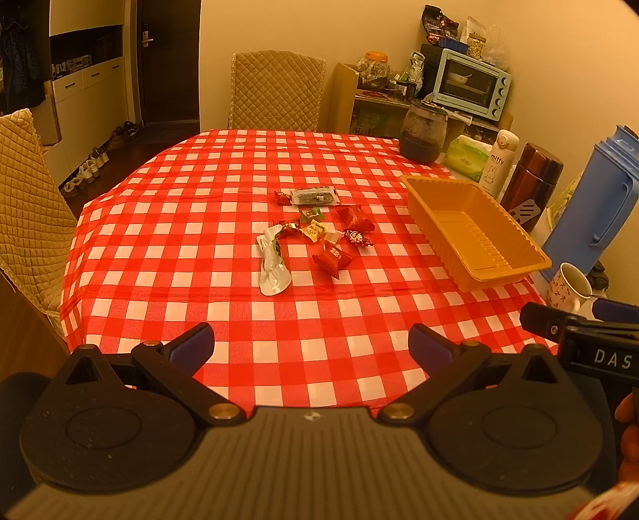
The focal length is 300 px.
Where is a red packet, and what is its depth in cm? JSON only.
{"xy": [356, 221], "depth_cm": 47.2}
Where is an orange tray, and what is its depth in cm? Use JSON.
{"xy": [482, 248], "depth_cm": 50.2}
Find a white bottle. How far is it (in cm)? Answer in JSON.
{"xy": [502, 154], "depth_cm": 59.5}
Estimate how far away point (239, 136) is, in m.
0.750
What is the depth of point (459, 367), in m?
0.077
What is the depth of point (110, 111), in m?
2.139
